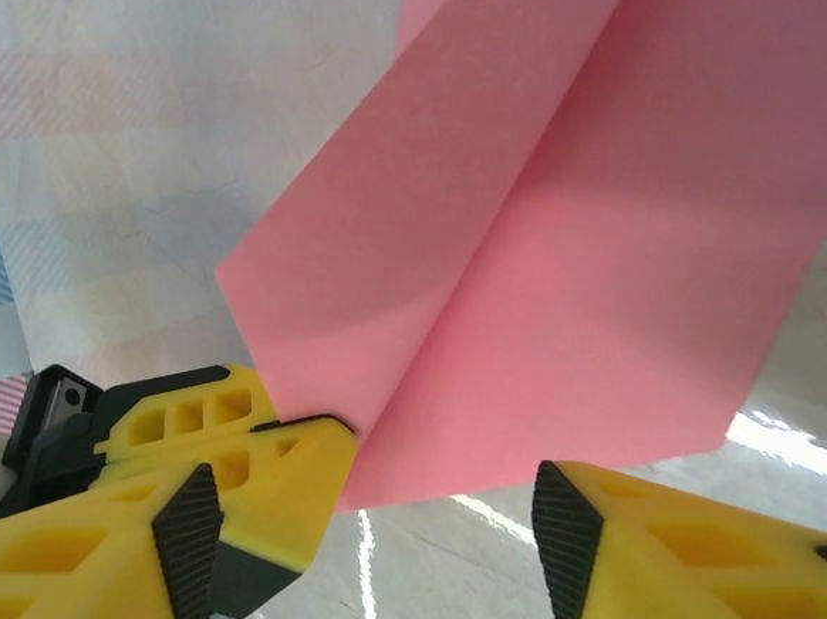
1. gripper to the pink paper sheet at (604,331) move?? left right up down fwd back
49 millimetres right / 10 millimetres up / 34 millimetres forward
